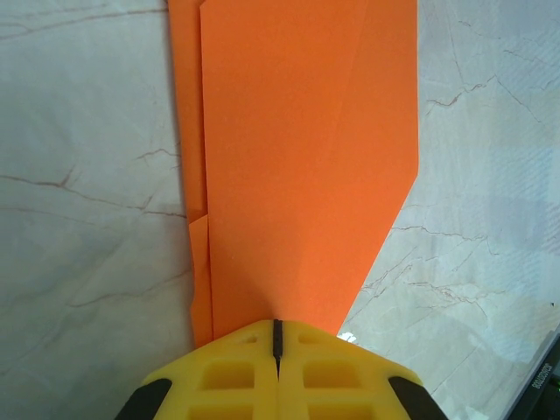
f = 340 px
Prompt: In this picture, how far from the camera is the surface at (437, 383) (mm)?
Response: 178

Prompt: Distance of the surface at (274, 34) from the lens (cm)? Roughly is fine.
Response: 8

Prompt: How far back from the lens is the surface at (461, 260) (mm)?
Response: 175

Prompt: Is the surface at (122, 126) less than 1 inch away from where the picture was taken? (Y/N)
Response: N

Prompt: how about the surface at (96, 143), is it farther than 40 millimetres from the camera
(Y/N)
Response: Y

